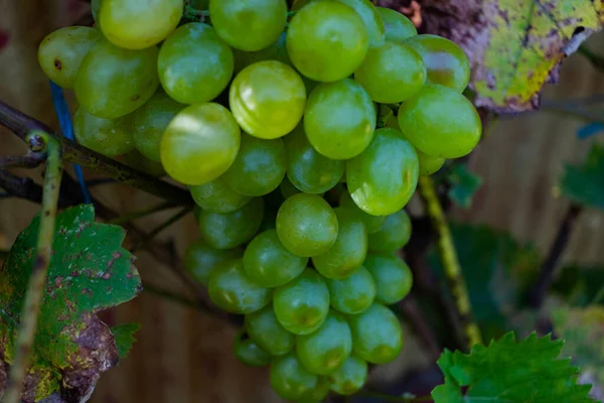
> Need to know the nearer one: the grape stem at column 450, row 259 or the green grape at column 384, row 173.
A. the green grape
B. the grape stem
A.
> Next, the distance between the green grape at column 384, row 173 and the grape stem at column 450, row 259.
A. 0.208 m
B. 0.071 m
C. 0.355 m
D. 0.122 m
D.
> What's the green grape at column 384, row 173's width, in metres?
0.019 m.
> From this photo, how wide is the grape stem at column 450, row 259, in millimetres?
6 mm.
